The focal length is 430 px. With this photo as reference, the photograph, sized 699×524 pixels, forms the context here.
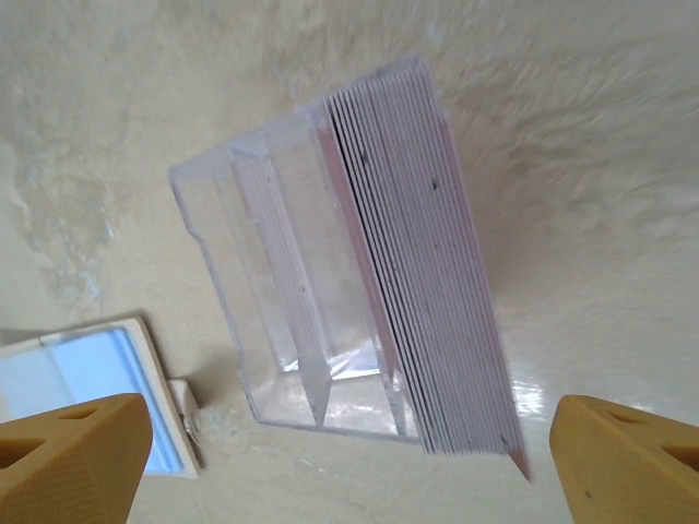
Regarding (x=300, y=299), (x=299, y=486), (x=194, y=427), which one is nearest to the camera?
(x=300, y=299)

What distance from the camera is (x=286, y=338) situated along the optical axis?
0.210m

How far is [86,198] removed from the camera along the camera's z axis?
23.9 cm

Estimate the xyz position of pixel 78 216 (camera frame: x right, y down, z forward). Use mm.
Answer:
(-155, -25, 245)

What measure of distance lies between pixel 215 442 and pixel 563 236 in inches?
8.52

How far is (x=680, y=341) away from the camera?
0.145 meters

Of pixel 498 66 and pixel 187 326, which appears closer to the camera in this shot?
pixel 498 66

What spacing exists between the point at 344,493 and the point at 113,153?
0.214 metres

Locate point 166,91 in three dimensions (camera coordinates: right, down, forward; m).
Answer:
(-0.084, -0.079, 0.200)

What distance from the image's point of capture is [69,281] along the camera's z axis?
264mm

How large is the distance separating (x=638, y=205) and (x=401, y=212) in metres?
0.098

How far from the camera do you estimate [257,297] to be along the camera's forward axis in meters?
0.211

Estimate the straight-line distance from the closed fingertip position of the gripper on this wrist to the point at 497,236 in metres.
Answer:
0.096

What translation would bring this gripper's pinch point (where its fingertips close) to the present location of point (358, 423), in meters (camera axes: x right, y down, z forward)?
(0.005, 0.045, 0.113)

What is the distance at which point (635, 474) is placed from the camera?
0.224 feet

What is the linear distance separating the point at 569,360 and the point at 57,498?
0.160 meters

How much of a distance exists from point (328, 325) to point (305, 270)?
0.028m

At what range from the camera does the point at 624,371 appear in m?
0.155

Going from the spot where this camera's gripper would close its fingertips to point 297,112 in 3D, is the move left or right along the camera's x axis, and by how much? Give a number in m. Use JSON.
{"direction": "left", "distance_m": 0.021}

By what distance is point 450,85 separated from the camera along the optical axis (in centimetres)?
15.2

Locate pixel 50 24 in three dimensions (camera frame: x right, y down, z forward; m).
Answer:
(-0.150, -0.119, 0.216)

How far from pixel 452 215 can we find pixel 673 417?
0.434ft

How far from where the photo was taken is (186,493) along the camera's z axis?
0.902 feet

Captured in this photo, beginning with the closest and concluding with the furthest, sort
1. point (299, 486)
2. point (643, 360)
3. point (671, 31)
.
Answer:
point (671, 31) → point (643, 360) → point (299, 486)

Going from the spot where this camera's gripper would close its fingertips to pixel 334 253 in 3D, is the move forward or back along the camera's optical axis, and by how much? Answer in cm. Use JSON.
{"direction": "forward", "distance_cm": 9.4}

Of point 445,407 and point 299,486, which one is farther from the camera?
point 299,486
